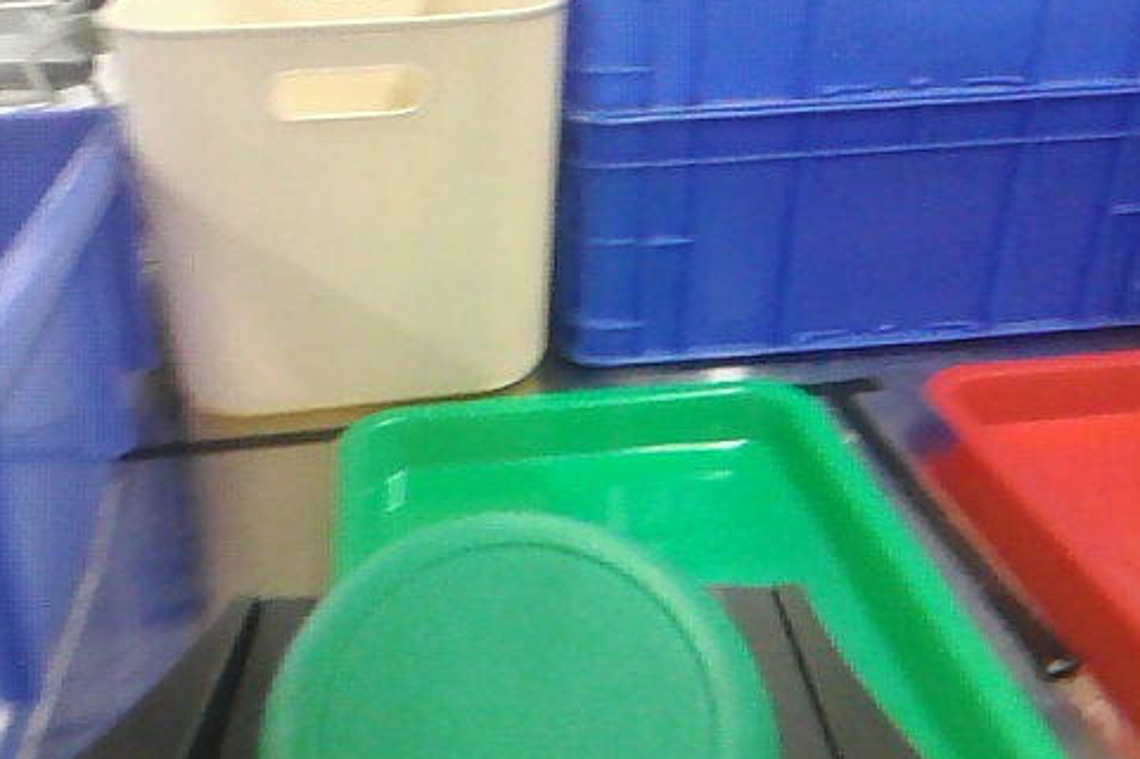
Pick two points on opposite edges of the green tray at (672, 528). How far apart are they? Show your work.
True size ≈ 32.8 cm
Endpoints: (390, 410), (1009, 670)
Apparent size = √((1009 − 390)² + (670 − 410)²) = 671 px
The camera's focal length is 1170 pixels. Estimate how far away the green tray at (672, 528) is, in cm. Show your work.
Depth = focal length × true size ÷ apparent size = 1170 × 32.8 ÷ 671 = 57.2 cm
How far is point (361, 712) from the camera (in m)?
0.081
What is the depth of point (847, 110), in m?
0.670
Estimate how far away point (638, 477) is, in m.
0.623
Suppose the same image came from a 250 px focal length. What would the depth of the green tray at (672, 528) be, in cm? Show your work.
Depth = focal length × true size ÷ apparent size = 250 × 32.8 ÷ 671 = 12.2 cm
